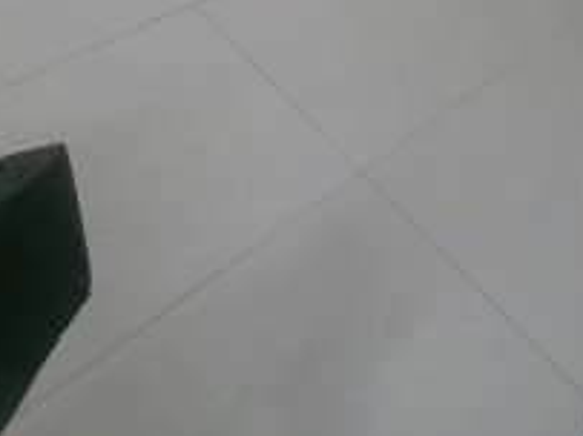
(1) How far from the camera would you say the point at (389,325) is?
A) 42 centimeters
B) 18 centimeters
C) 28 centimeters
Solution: B) 18 centimeters
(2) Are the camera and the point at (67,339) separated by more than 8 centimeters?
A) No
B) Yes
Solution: B) Yes
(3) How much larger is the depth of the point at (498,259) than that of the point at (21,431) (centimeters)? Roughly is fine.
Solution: 4 centimeters
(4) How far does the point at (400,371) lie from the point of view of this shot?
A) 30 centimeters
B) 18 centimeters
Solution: B) 18 centimeters
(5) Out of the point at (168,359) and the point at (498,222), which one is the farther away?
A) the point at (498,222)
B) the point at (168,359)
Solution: A) the point at (498,222)
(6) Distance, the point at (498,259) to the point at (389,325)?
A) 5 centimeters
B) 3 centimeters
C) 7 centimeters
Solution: A) 5 centimeters
